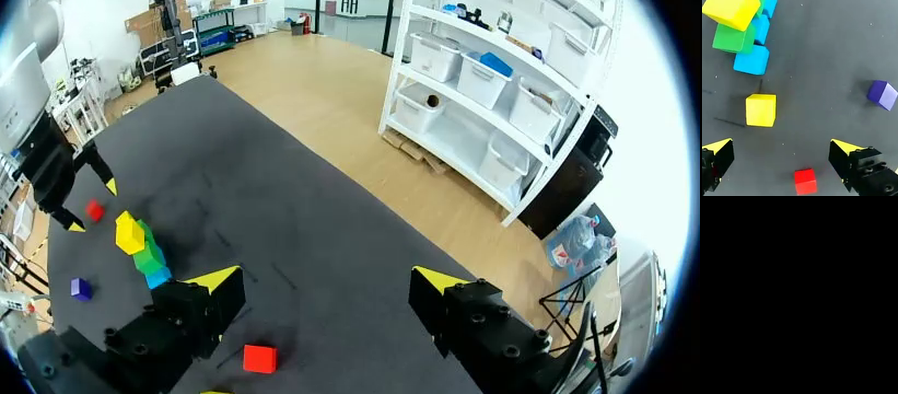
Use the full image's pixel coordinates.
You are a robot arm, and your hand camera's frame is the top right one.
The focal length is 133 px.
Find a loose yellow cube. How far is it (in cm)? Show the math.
Location: (761, 110)
Opposite edges: (745, 110), (775, 110)
Apparent size = 775 − 745 = 30 px
True size ≈ 3.1 cm
Depth = focal length × true size / apparent size = 133 × 3.1 / 30 = 13.7 cm
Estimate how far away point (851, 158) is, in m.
0.07
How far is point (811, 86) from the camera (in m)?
0.16
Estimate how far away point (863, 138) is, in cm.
17.1
